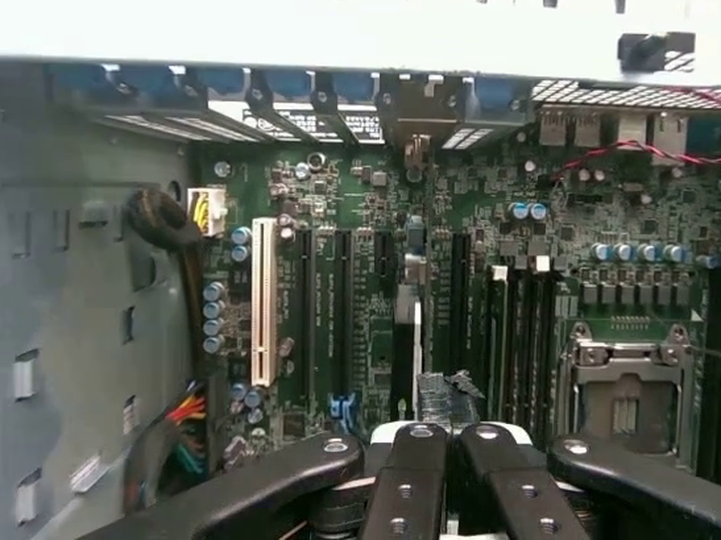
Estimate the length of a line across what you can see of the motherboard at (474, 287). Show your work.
Actual size ≈ 27.0 cm
Endpoints: (206, 286), (706, 288)
Apparent size = √((706 - 206)² + (288 - 286)²) = 500 px
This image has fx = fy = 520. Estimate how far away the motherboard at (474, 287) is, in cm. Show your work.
Depth = focal length × actual size / apparent size = 520 × 27.0 / 500 = 28.1 cm
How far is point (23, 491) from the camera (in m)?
0.155
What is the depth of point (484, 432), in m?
0.113
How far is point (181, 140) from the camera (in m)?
0.248
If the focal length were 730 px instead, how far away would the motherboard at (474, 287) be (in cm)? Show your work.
Depth = focal length × actual size / apparent size = 730 × 27.0 / 500 = 39.4 cm
